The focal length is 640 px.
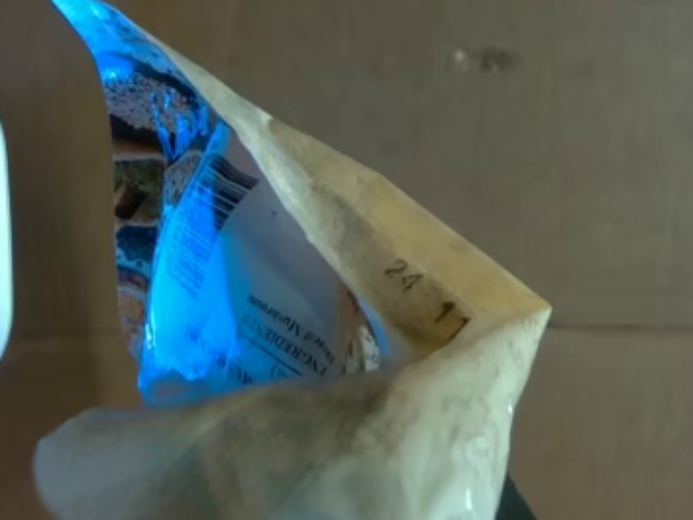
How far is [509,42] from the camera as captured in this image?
22.2 centimetres

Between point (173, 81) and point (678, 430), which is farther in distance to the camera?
point (678, 430)

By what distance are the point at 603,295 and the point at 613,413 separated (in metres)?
0.047

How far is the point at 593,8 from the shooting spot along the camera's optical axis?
0.712 feet

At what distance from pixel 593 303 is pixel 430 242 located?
6.46 inches

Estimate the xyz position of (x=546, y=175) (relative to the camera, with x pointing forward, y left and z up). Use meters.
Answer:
(0.229, -0.074, 0.031)

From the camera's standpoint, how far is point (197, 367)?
4.35 inches

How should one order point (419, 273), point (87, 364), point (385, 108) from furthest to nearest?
point (87, 364) > point (385, 108) > point (419, 273)

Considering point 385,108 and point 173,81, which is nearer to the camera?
point 173,81

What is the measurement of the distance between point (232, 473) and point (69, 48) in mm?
215

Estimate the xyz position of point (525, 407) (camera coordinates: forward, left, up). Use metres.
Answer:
(0.244, -0.069, -0.057)

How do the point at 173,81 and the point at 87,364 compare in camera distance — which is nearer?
the point at 173,81

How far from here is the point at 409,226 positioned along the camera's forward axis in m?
0.096

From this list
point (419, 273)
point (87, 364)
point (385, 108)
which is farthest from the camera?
point (87, 364)

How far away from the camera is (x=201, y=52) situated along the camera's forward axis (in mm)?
229

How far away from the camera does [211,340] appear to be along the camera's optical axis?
10.8cm

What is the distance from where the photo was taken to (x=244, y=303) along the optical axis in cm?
10.3

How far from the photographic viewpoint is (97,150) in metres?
0.238

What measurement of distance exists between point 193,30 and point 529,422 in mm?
193

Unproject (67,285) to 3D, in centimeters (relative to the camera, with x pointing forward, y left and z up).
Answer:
(24.7, 10.4, -0.9)

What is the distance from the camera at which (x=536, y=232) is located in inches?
9.16

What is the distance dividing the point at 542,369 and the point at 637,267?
52mm
